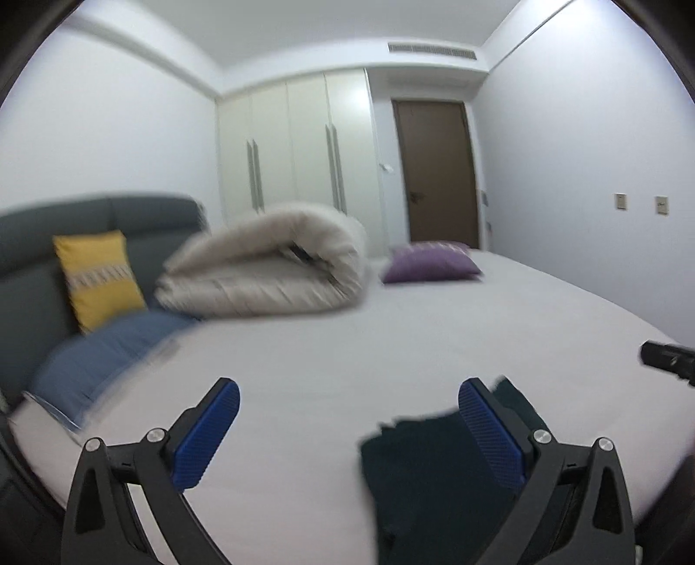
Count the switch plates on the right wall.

There are two switch plates on the right wall.

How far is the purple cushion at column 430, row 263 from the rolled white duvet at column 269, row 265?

roughly 63.0 centimetres

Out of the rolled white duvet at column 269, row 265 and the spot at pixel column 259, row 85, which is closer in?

the rolled white duvet at column 269, row 265

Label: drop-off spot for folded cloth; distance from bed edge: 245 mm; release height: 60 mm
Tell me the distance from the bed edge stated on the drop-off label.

245 mm

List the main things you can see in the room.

There is a bed with a grey headboard, yellow, blue and purple cushions, a rolled duvet, a dark cloth, a wardrobe, a door, an air vent and switch plates.

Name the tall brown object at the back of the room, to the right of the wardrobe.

A closed door

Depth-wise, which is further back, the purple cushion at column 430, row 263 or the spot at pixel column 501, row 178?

the spot at pixel column 501, row 178

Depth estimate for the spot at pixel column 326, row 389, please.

roughly 48.3 centimetres

